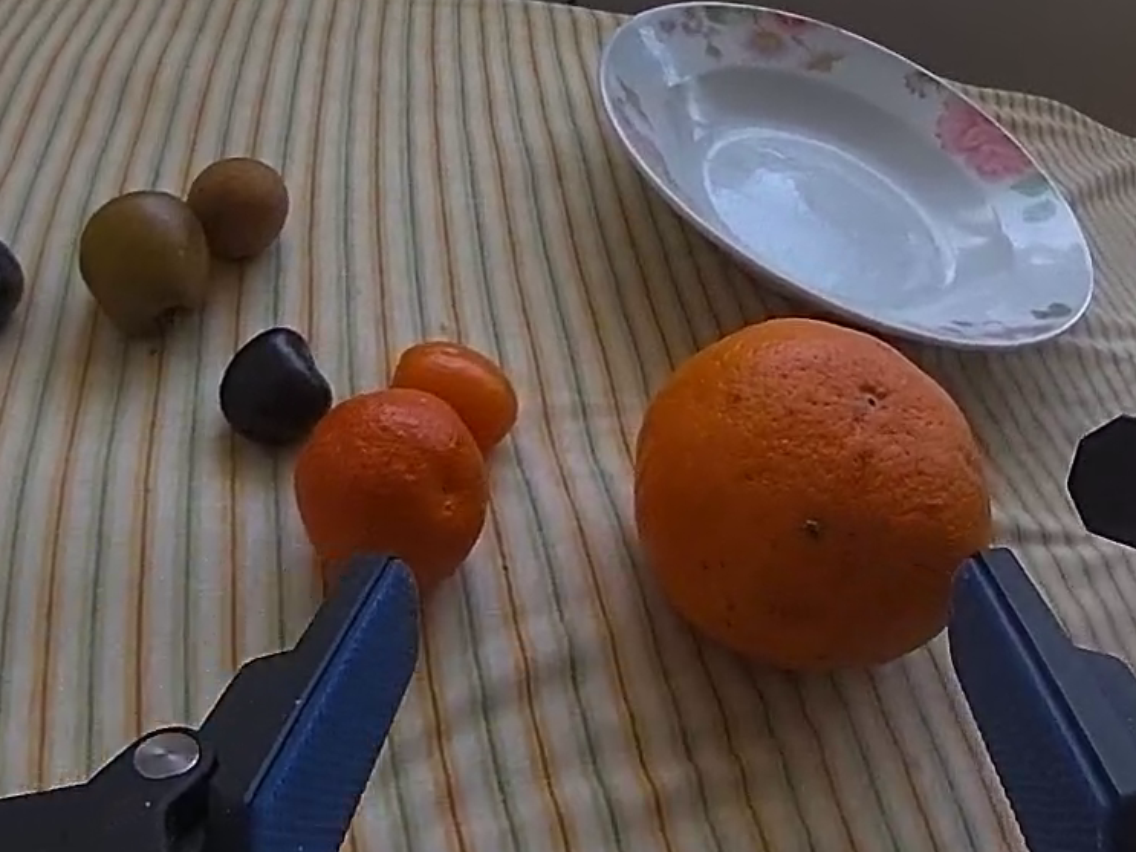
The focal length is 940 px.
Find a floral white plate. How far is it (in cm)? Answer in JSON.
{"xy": [803, 146], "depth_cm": 33.9}
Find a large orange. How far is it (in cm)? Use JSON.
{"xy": [812, 485], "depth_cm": 16.0}
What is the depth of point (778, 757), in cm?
17.2
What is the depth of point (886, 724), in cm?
18.5
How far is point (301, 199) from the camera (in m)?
0.241
